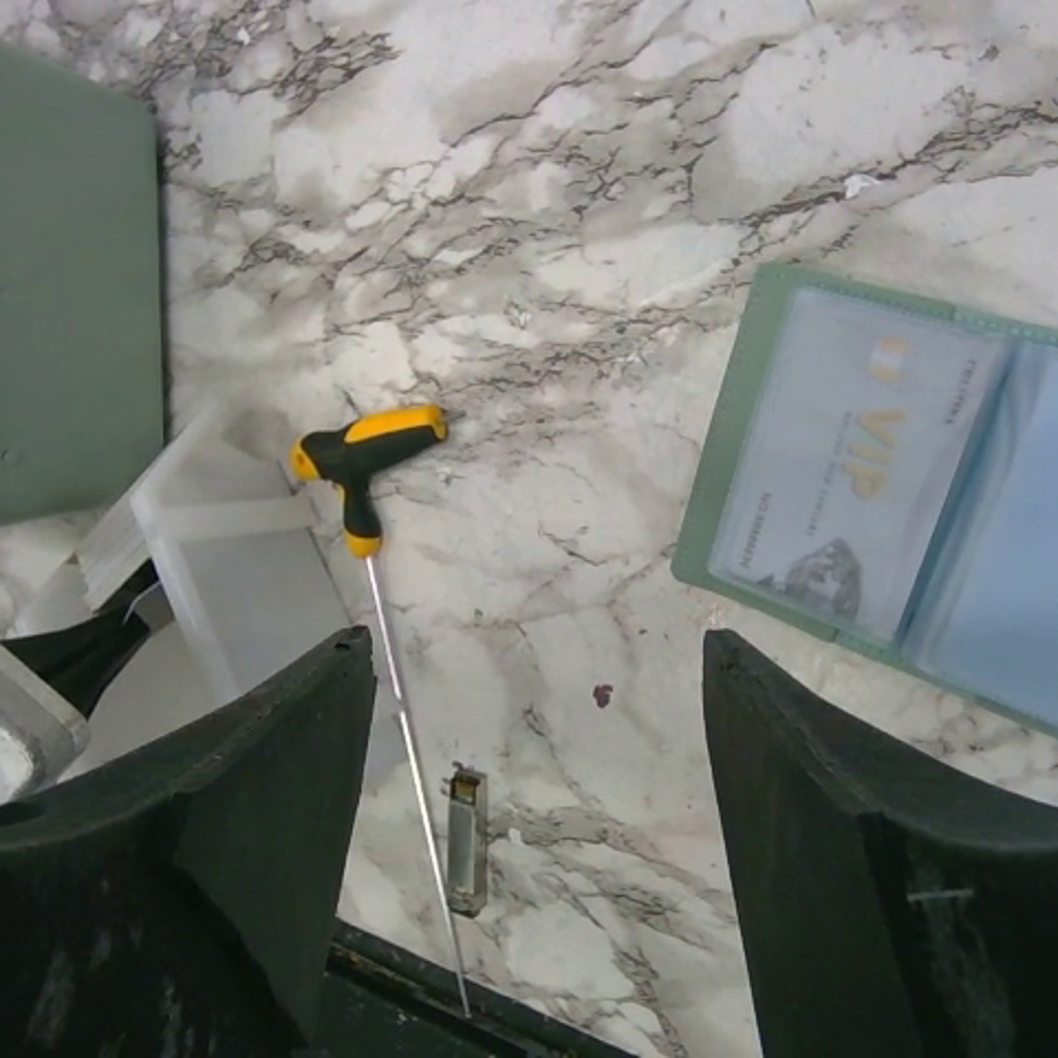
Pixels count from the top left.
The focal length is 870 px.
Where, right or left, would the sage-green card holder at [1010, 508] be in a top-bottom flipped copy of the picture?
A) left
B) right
B
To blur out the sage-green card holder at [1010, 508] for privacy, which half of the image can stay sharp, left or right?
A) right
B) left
B
